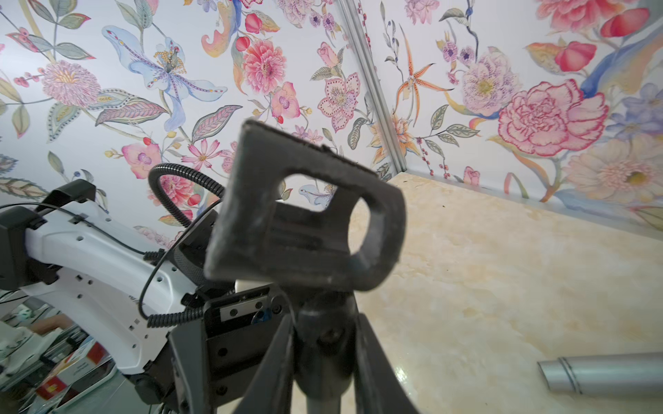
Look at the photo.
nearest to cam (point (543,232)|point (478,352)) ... point (478,352)
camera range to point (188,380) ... 5.0 inches
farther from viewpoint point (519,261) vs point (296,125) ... point (296,125)
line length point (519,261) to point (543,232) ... 3.0 inches
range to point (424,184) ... 27.4 inches
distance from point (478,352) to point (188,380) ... 14.4 inches
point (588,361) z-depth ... 9.8 inches
